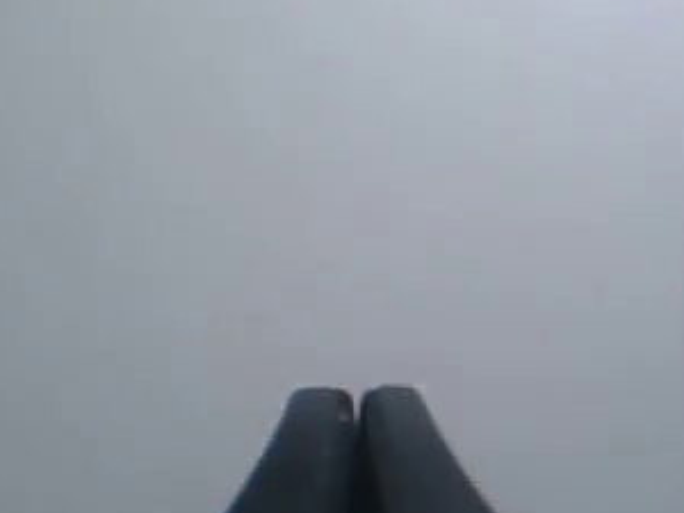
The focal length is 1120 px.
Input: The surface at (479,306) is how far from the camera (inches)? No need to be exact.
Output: Estimated at 17 in.
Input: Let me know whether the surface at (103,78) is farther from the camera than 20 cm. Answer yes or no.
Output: Yes
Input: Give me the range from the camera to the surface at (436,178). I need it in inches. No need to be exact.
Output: It's roughly 17 in from the lens.
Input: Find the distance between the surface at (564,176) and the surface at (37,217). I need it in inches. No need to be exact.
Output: 8 in
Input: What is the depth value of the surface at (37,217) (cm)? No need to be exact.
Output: About 40 cm from the camera.
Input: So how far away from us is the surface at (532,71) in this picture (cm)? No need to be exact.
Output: That's 44 cm.
